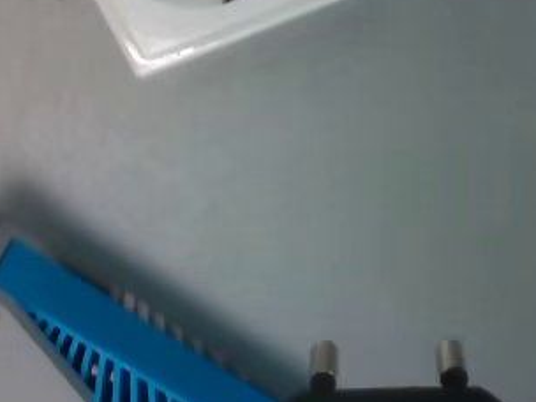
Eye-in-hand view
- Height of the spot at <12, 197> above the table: 0.0 cm.
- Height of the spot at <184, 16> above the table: 5.1 cm.
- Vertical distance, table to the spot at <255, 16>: 5.2 cm.
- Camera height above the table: 30.0 cm.
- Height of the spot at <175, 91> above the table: 0.0 cm.
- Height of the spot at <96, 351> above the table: 3.0 cm.
